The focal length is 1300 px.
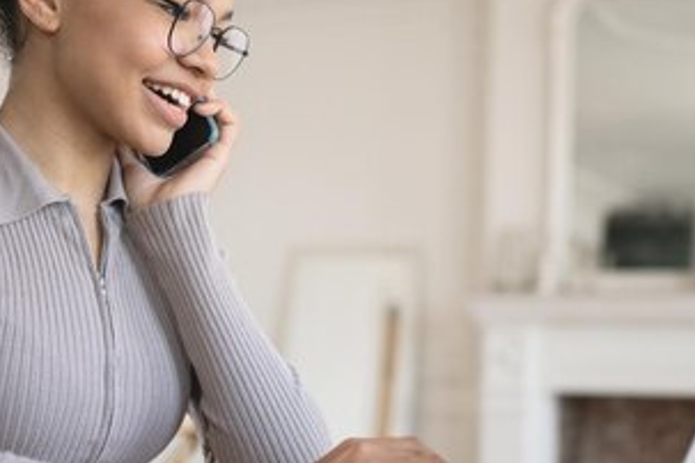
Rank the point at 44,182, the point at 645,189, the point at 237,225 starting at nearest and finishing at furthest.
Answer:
the point at 44,182, the point at 645,189, the point at 237,225

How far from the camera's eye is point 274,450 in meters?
1.28

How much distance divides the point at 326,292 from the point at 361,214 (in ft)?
1.23

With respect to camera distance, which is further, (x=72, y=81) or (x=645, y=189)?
(x=645, y=189)

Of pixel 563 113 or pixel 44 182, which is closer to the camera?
pixel 44 182

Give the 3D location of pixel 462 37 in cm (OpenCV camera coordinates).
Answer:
(50, -84, 559)

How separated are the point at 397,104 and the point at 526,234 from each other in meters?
0.91

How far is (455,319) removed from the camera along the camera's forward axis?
544cm

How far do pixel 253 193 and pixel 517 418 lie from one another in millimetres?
1672

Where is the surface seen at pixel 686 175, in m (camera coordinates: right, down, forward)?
(1.29, -0.21, 4.89)

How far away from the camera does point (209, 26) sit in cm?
129

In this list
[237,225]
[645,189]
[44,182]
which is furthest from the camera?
[237,225]

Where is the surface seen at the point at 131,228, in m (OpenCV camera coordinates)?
(-0.22, 0.00, 1.32)

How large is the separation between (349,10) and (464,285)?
139 centimetres

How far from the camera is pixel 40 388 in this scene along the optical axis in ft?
3.78

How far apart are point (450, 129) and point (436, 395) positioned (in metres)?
1.13

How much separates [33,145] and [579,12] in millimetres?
4156

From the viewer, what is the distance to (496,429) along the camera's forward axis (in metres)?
5.07

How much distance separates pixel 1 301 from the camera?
113 centimetres

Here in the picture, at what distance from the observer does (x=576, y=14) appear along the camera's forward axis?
519cm

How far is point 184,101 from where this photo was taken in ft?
4.33

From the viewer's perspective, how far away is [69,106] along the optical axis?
1314 millimetres

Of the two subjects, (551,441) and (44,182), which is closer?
(44,182)
